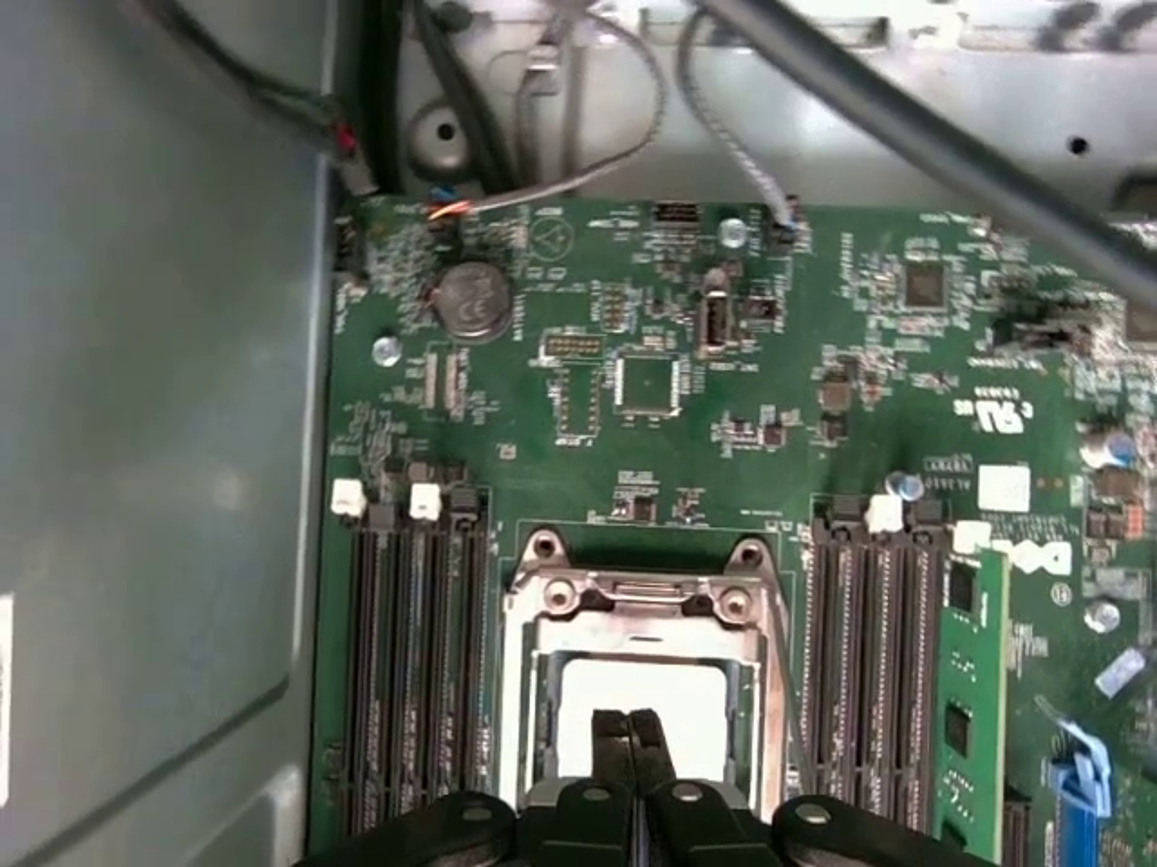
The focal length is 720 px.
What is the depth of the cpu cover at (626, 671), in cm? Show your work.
Physical size ≈ 7.7 cm
Endpoints: (502, 666), (789, 678)
Apparent size = √((789 - 502)² + (678 - 666)²) = 287 px
Distance from the camera = focal length · physical size / apparent size = 720 · 7.7 / 287 = 19.3 cm
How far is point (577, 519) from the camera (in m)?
0.196
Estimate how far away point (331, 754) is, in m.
0.197
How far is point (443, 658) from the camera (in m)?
0.194
